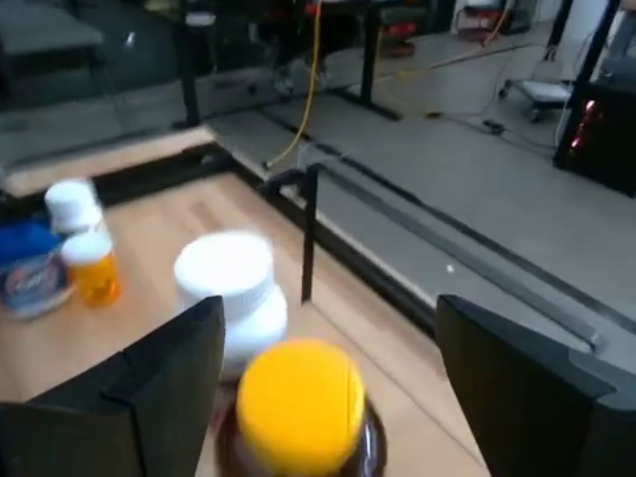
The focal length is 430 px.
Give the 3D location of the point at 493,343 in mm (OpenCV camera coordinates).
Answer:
(32, 20, 81)

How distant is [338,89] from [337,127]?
2.591 feet

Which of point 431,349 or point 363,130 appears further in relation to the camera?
point 363,130

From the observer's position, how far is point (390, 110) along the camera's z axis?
306.1 cm

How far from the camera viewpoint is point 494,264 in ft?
5.66

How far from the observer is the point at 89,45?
0.77 m

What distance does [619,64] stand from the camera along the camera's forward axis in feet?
7.19

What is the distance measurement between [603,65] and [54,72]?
249.8 cm

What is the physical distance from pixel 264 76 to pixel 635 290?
2870mm

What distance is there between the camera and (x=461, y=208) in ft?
6.74

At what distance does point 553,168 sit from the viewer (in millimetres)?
2408

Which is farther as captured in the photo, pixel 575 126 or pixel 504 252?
pixel 575 126

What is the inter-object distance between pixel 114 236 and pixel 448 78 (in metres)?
3.77

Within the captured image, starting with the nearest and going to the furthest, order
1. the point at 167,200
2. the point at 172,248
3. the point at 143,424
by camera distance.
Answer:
the point at 143,424, the point at 172,248, the point at 167,200

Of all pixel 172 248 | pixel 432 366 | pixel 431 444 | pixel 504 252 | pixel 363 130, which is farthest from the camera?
pixel 363 130

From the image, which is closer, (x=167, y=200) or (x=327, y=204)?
(x=167, y=200)

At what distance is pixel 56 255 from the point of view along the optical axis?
0.39 meters

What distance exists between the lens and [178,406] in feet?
0.24

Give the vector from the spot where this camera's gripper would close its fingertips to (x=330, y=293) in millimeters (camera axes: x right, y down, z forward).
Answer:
(8, 38, 337)

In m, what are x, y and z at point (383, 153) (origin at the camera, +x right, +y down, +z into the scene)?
(0.381, -0.501, 2.539)

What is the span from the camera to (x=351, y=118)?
116.62 inches

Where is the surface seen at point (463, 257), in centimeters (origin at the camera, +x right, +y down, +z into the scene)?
(58.0, 7.7, 175.1)

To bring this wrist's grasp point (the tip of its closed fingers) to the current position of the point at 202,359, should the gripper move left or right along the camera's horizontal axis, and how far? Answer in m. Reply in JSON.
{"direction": "left", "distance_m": 0.028}

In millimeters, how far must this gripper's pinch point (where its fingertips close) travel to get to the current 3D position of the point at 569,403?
56

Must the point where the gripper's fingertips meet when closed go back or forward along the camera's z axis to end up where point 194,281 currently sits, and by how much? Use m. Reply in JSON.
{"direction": "forward", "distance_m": 0.095}

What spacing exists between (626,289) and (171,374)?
194.7cm

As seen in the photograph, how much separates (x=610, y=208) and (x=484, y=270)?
2.895ft
